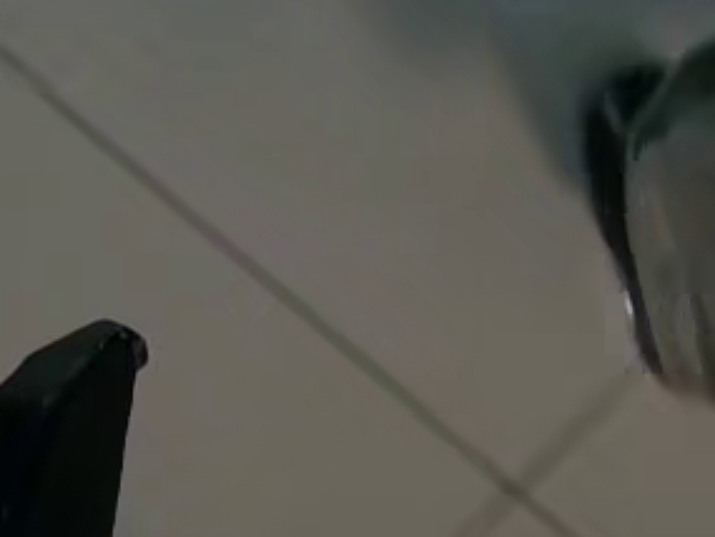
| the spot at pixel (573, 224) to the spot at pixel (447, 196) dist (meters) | 0.076 |
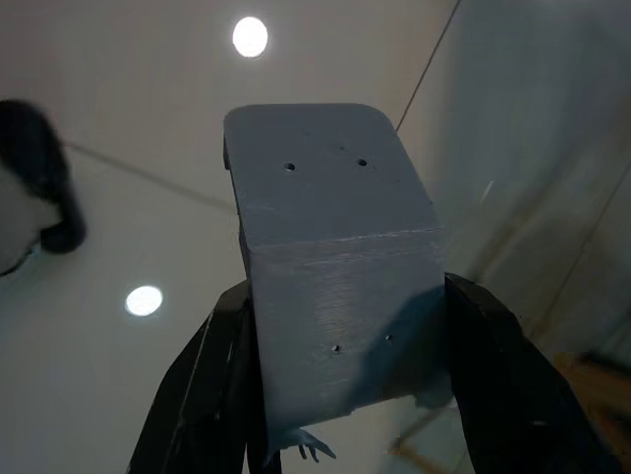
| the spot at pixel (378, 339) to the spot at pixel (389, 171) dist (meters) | 0.037 |
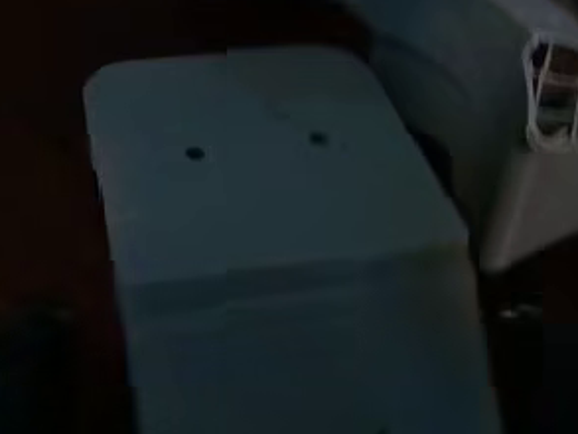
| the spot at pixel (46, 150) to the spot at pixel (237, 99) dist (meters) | 0.033 |
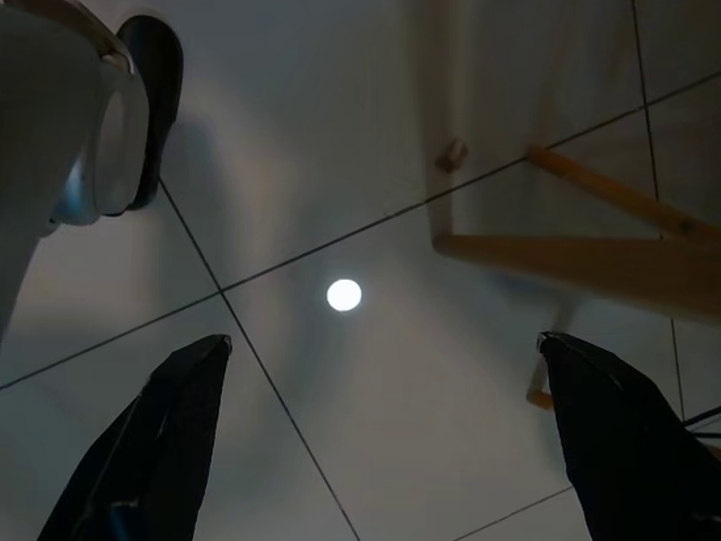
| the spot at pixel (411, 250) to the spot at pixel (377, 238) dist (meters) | 0.054 |
